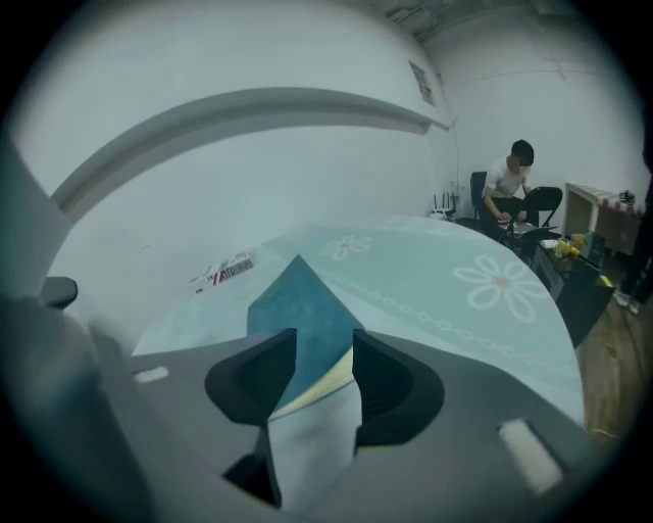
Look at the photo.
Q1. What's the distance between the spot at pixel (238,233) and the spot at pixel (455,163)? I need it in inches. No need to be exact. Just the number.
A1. 104

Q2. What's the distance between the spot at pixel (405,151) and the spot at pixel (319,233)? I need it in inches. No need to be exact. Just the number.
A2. 53

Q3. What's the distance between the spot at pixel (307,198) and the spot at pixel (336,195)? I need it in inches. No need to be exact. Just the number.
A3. 8

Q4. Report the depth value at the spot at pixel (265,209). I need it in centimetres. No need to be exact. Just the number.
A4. 77

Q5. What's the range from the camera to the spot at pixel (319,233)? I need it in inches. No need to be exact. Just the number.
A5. 25

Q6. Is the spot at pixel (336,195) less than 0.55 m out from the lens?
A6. no

